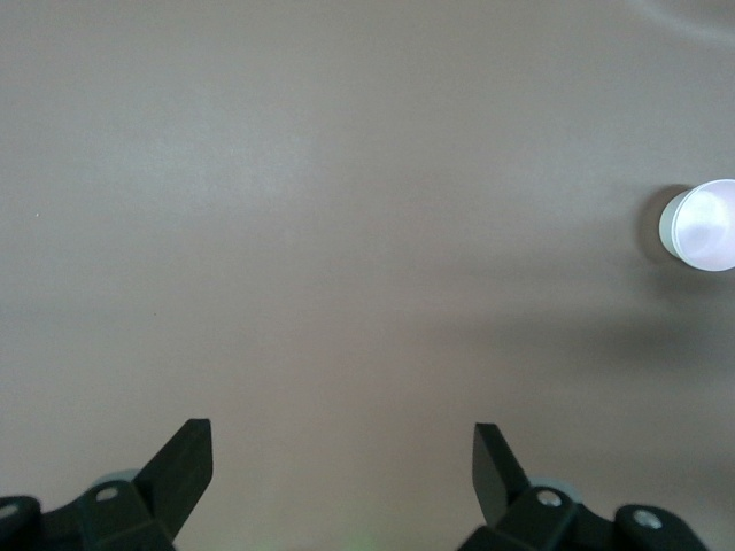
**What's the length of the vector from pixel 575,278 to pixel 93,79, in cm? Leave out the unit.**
71.1

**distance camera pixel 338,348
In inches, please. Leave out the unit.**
25.3

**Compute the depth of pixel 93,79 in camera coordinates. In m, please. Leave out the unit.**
0.584

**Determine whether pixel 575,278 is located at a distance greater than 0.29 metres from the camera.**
Yes

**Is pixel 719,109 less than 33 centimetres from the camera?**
No

